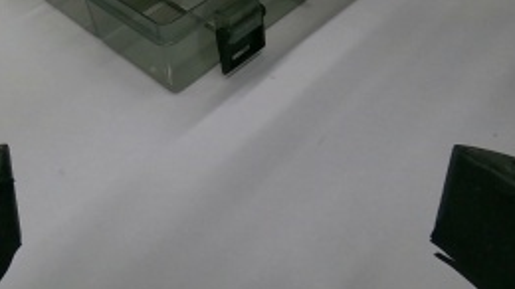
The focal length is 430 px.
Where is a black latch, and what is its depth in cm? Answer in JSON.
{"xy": [240, 30], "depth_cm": 19.4}
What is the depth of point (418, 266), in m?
0.149
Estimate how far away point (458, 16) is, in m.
0.222
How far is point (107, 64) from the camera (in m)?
0.226
